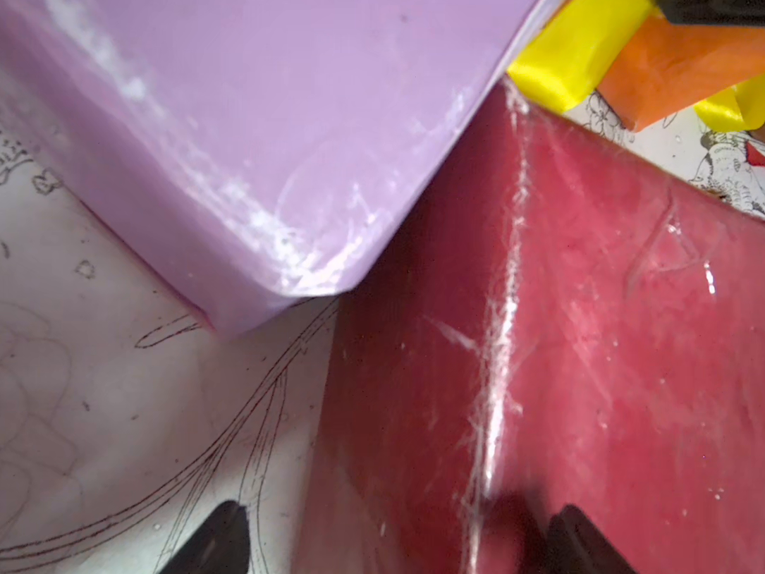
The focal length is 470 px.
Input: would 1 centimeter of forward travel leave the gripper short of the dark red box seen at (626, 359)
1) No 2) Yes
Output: 2) Yes
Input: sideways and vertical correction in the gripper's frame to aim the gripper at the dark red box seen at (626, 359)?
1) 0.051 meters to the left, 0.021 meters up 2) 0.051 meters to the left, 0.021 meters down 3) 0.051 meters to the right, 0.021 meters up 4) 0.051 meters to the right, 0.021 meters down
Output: 3) 0.051 meters to the right, 0.021 meters up
